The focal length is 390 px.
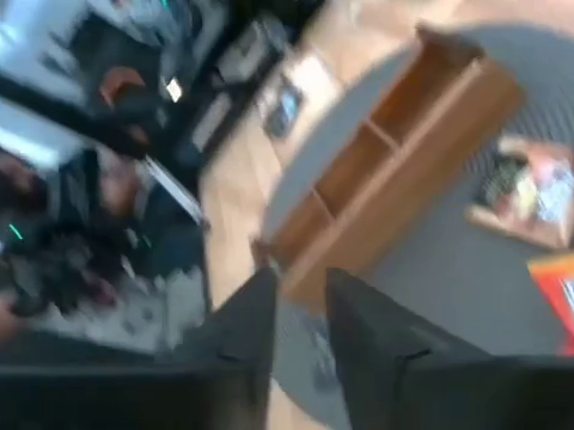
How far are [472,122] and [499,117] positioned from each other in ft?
0.069

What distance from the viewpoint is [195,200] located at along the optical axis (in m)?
0.732

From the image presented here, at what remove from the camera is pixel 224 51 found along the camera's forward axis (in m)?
0.951

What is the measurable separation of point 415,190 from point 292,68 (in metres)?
0.409

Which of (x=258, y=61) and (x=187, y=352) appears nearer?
(x=187, y=352)

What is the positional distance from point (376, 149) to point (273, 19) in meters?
0.474

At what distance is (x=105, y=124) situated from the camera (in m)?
0.675

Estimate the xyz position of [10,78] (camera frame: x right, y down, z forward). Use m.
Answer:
(-0.452, -0.223, 0.603)

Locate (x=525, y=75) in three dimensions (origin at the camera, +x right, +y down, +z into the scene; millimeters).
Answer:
(174, -102, 292)

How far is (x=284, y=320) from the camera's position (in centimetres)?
39.9

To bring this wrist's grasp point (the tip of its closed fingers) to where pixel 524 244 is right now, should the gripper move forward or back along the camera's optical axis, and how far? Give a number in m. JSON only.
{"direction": "forward", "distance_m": 0.135}

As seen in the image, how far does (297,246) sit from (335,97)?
0.213 metres

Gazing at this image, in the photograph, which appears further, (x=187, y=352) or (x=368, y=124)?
(x=368, y=124)

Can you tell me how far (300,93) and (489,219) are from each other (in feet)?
1.232

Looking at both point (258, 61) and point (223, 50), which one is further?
point (223, 50)

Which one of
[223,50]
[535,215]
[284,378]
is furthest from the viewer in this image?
[223,50]

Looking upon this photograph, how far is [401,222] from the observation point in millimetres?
321

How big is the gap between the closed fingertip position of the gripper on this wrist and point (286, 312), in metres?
0.303

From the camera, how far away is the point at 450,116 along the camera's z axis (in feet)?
0.913

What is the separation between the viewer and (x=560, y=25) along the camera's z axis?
0.288m

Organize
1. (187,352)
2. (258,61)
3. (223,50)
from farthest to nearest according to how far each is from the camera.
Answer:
(223,50), (258,61), (187,352)

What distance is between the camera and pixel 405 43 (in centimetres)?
42.2

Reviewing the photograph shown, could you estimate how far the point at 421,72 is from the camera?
32.9cm

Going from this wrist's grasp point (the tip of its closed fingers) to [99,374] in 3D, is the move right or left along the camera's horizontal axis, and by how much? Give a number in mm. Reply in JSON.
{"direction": "left", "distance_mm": 21}

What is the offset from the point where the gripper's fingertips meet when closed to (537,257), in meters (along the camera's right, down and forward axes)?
(0.143, 0.006, 0.126)

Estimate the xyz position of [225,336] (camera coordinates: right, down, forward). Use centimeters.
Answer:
(-1.0, 2.0, 6.5)
